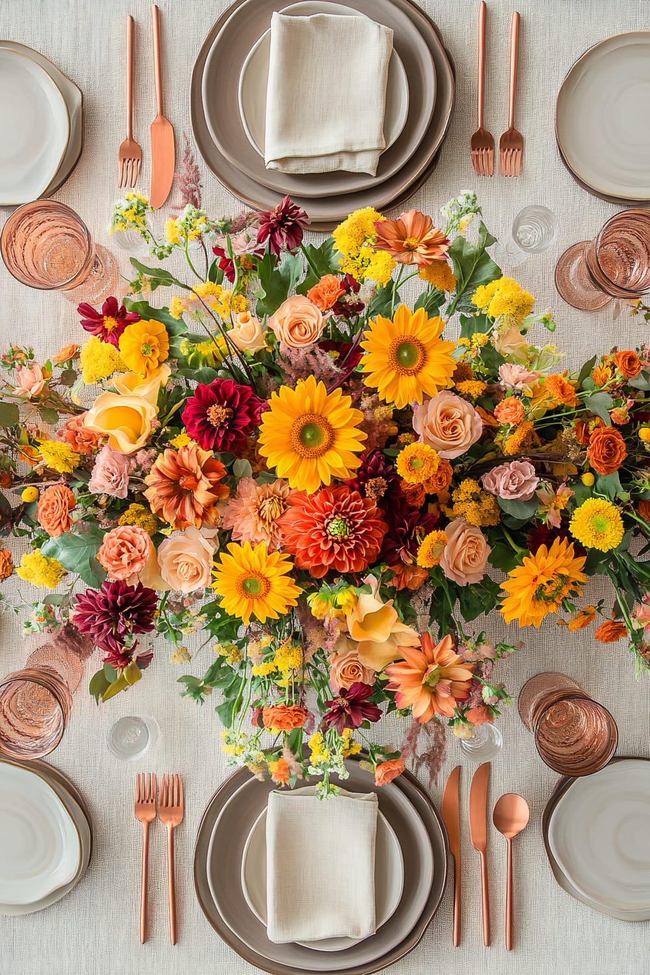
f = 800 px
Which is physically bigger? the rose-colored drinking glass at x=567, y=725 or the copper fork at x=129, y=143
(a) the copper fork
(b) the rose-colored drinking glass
a
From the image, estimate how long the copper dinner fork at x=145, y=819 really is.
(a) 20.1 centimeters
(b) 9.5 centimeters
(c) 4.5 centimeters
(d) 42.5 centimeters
a
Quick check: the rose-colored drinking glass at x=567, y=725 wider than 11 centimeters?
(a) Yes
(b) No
b
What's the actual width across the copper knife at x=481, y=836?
1.9 centimeters
